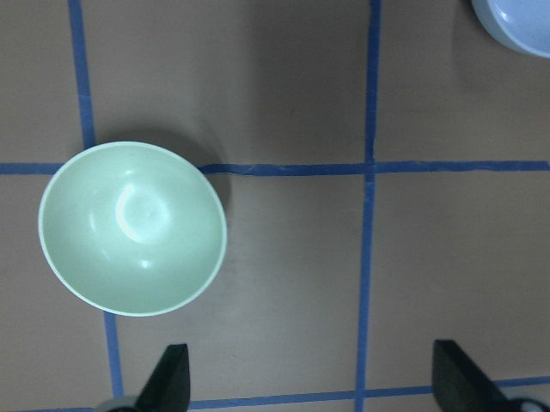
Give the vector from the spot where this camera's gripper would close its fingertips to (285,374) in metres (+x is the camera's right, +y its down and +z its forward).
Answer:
(-0.004, 0.112, 0.243)

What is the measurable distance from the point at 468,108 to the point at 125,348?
38.7 centimetres

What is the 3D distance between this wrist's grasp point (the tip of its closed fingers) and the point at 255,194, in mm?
210

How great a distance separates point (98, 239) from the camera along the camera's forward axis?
33.5 centimetres

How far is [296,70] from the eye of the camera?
335mm

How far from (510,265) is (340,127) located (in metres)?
0.228

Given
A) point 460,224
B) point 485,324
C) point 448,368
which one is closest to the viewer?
point 448,368

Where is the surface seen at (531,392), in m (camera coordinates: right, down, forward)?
(0.284, 0.207, 0.442)

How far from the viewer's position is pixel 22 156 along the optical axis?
32.7 cm

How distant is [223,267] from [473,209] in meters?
0.245

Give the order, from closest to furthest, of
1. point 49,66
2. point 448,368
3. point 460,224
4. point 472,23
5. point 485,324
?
1. point 448,368
2. point 49,66
3. point 472,23
4. point 460,224
5. point 485,324

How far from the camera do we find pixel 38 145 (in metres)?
0.326

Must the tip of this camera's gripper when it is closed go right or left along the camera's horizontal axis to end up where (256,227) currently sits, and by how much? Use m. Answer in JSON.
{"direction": "left", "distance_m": 0.031}

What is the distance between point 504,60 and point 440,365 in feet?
1.043

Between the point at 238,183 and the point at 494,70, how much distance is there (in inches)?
9.78

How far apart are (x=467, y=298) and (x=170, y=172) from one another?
31.6cm

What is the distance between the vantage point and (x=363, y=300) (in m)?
0.393

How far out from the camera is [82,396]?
38.5cm

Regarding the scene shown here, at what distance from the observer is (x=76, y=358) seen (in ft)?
1.229

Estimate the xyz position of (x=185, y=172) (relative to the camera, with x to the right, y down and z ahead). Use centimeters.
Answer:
(-7.1, -2.7, 30.7)

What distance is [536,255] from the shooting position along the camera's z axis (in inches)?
15.85

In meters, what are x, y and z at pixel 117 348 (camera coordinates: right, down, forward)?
(-0.151, 0.134, 0.376)

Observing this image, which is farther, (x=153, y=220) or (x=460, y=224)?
(x=460, y=224)

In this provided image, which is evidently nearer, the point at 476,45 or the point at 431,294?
the point at 476,45

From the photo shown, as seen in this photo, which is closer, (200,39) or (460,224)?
(200,39)

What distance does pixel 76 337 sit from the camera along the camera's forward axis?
370 mm

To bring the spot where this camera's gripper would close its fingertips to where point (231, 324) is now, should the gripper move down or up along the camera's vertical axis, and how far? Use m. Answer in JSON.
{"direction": "down", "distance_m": 0.056}
